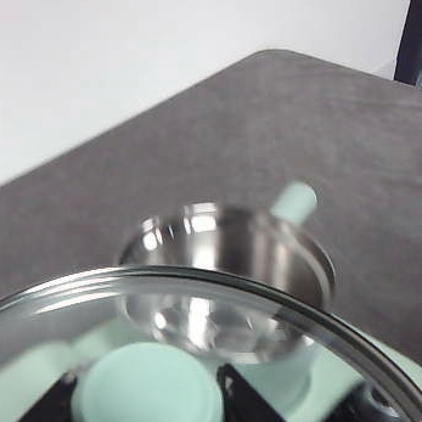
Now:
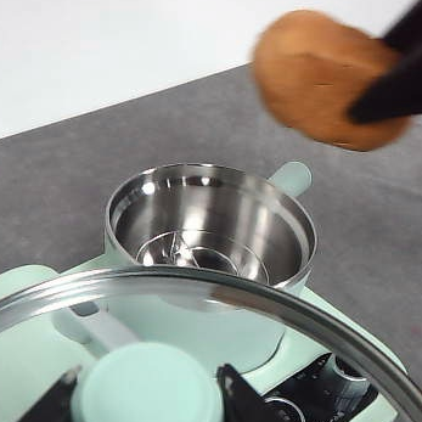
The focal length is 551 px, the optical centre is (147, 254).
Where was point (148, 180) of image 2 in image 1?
[150, 231]
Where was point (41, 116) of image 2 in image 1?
[27, 158]
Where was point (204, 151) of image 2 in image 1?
[199, 171]
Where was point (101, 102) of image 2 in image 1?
[86, 134]
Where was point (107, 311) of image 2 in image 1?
hidden
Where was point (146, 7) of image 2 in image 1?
[117, 32]
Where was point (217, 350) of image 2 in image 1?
hidden
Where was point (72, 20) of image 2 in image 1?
[44, 59]
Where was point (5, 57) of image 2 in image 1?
out of view
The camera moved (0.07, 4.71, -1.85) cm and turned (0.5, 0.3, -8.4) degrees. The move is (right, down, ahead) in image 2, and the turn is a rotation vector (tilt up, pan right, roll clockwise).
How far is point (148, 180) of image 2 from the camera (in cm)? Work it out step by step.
In image 1: (150, 231)
Lens distortion: small
Without the rotation = (150, 231) rotated by (-0.5, -0.3, 8.4) degrees = (150, 236)
Parallax in y = 236 - 180 = 56 px
Pixels from centre = 236 - 254 = -18 px
Depth = (focal length × move down - pixels from centre × move ahead) / parallax = (551 × 4.71 - (-18) × (-1.85)) / 56 = (2595.21 - 33.3) / 56 = 2561.91 / 56 = 45.7 cm
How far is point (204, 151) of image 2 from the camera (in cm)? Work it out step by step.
In image 1: (199, 171)
Lens distortion: small
Without the rotation = (199, 171) rotated by (-0.5, -0.3, 8.4) degrees = (207, 184)
Parallax in y = 184 - 151 = 33 px
Pixels from centre = 184 - 254 = -70 px
Depth = (focal length × move down - pixels from centre × move ahead) / parallax = (551 × 4.71 - (-70) × (-1.85)) / 33 = (2595.21 - 129.5) / 33 = 2465.71 / 33 = 74.7 cm
